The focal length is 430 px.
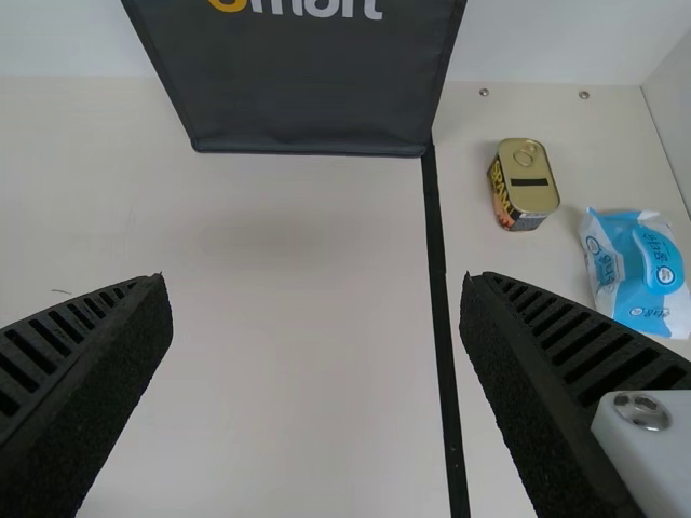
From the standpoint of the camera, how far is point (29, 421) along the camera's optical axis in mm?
65

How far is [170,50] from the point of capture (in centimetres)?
41.1

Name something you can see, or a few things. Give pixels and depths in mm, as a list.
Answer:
- black strip [445,325]: 448 mm
- tin [529,183]: 468 mm
- blue-and-white packet [632,271]: 413 mm

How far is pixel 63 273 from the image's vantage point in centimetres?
46.7

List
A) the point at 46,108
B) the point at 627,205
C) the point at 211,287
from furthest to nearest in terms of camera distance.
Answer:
the point at 46,108
the point at 627,205
the point at 211,287

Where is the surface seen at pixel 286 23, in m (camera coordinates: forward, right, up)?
(0.384, -0.054, 0.215)

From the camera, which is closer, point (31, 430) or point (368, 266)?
point (31, 430)

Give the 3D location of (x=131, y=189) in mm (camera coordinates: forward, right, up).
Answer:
(516, -263, 85)

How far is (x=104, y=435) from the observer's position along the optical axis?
0.264ft

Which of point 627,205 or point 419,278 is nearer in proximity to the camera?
point 419,278

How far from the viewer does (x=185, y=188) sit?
0.517 meters

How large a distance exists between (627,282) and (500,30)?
1.132 ft

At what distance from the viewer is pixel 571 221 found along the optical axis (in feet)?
1.655

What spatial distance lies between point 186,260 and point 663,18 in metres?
0.645

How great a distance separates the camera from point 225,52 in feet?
1.353

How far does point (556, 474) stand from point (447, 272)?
16.39 inches

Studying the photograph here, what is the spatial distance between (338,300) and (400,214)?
130 mm

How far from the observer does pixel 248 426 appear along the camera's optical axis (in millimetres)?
403
